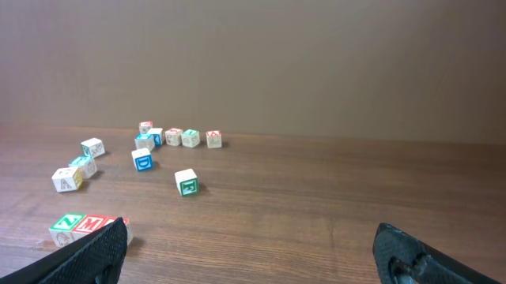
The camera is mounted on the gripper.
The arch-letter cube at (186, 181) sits 40.8 cm from the camera.
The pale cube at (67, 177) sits 41.6 cm from the camera.
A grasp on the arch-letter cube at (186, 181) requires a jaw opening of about 3.1 cm.
